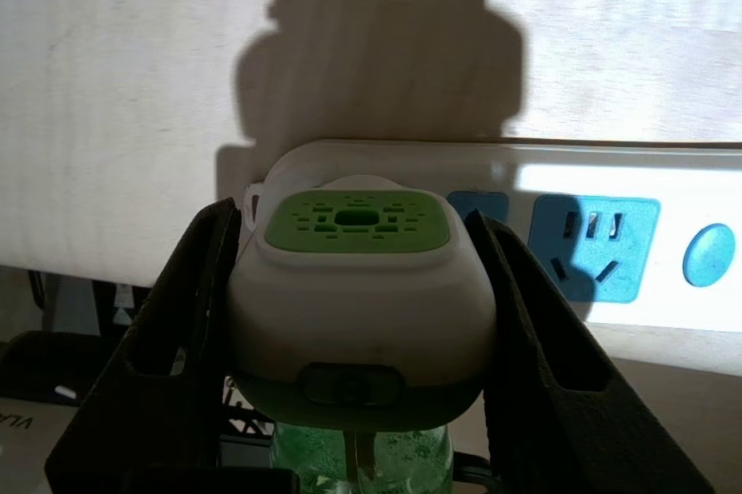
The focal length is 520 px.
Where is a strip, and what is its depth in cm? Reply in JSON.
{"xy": [711, 185], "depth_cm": 17.1}
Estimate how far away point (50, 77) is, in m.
0.201
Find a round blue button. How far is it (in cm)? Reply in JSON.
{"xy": [708, 254], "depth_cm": 18.2}
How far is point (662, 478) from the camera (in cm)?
5.7
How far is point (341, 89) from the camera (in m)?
0.184
